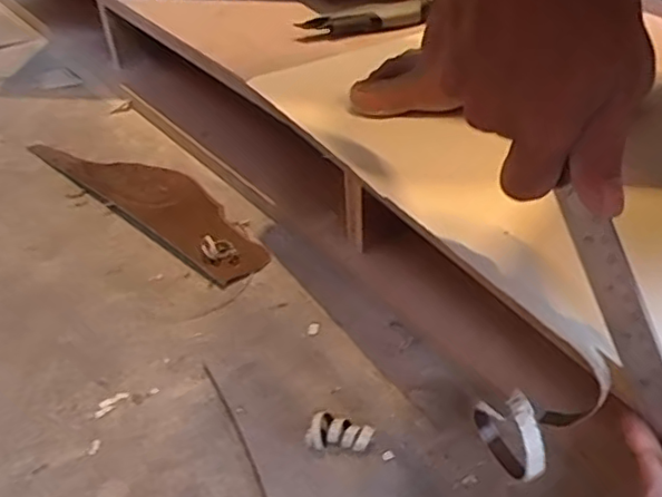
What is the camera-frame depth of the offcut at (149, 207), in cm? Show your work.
Edge pixels: (32, 144), (229, 284)
Real span across the line of sight ≈ 24.0 cm
Span in the image = √((229 − 32)² + (284 − 144)²) = 242 px
Focal length ≈ 670 px
Depth = focal length × real span / span in the image = 670 × 24.0 / 242 = 66.4 cm
